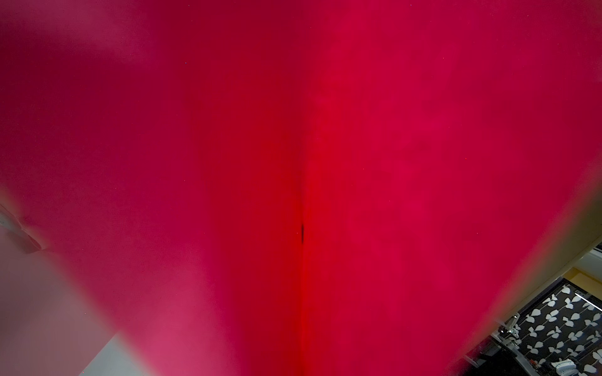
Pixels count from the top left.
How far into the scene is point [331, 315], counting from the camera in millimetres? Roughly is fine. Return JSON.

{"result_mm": 61}

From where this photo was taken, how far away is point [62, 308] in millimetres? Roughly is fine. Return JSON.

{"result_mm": 357}

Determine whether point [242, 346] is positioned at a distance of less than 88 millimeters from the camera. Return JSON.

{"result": true}

